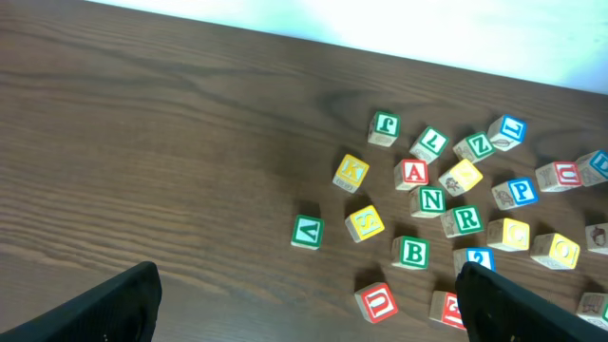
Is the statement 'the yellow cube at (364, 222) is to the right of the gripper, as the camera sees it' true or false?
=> True.
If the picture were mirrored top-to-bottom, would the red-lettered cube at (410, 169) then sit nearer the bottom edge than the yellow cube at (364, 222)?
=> Yes.
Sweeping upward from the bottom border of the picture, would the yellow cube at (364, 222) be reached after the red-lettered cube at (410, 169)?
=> No.
